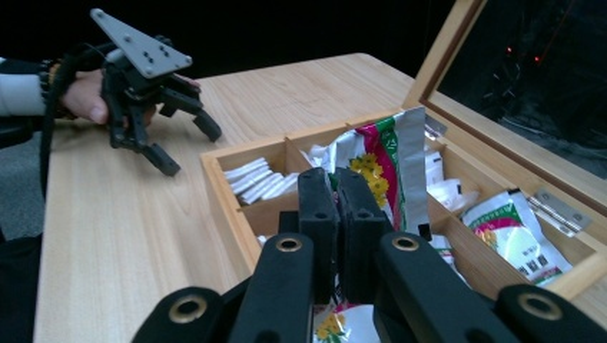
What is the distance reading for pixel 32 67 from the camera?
15.07 inches

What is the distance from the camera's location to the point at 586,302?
26.2cm

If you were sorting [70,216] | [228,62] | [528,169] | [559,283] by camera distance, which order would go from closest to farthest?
[559,283] → [528,169] → [70,216] → [228,62]

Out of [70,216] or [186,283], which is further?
[70,216]

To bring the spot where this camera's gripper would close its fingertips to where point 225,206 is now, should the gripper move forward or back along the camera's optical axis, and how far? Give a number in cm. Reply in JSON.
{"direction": "forward", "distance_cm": 11.5}

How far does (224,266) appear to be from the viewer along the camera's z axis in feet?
0.90

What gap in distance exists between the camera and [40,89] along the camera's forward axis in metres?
0.37

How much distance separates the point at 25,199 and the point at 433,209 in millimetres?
1360

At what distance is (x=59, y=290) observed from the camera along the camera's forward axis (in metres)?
0.25

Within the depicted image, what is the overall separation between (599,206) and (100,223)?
16.47 inches

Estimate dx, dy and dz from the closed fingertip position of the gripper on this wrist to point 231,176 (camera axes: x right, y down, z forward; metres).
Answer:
(-0.069, -0.002, 0.148)

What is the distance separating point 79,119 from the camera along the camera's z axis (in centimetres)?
44.4

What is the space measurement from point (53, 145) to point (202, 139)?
186 mm

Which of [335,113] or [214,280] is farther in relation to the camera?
[335,113]

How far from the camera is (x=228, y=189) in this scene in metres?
0.24

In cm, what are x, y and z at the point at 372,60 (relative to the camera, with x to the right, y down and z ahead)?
(15.1, -23.9, 66.9)

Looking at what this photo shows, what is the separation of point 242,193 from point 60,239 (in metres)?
0.18

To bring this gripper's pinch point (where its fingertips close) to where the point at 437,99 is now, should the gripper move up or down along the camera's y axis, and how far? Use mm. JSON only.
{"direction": "up", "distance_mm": 84}

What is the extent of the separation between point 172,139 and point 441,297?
0.42 m

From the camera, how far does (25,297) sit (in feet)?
0.95

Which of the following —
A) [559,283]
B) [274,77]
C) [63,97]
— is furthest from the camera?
[274,77]

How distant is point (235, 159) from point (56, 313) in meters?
0.18

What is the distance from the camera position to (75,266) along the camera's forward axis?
0.27 meters

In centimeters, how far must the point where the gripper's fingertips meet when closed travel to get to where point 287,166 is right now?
19.5

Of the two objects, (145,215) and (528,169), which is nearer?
(528,169)

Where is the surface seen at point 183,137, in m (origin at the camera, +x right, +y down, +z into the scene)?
(-0.160, -0.045, 0.419)

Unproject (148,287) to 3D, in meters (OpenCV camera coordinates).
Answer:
(-0.128, 0.096, 0.255)
